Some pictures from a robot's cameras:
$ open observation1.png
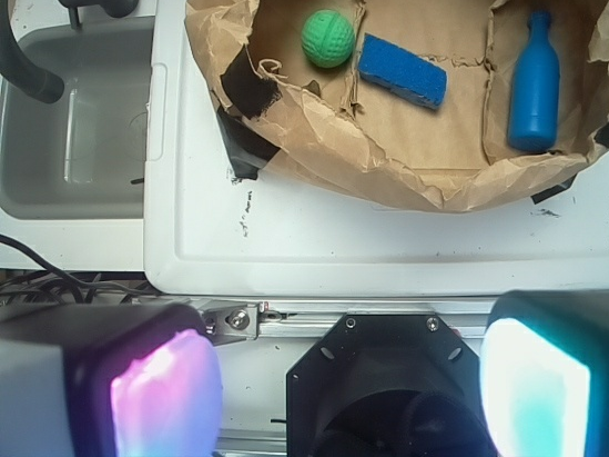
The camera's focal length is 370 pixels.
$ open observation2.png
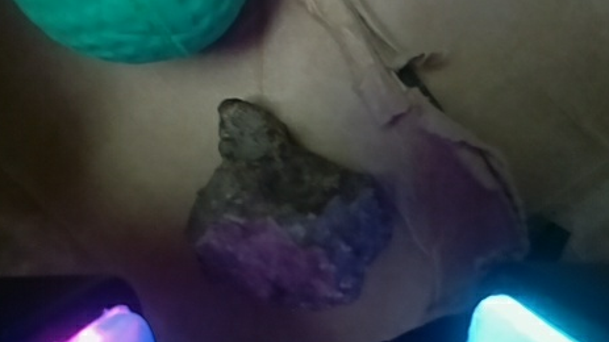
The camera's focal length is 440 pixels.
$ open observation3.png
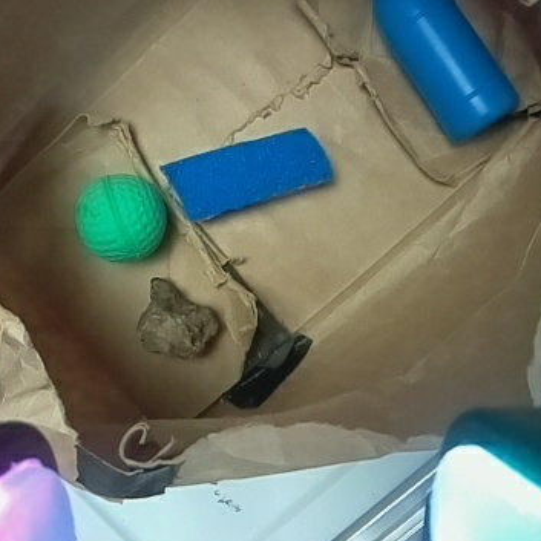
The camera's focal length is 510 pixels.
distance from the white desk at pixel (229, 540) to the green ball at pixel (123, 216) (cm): 18
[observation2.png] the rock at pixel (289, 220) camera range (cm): 7
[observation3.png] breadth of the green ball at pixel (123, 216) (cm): 4
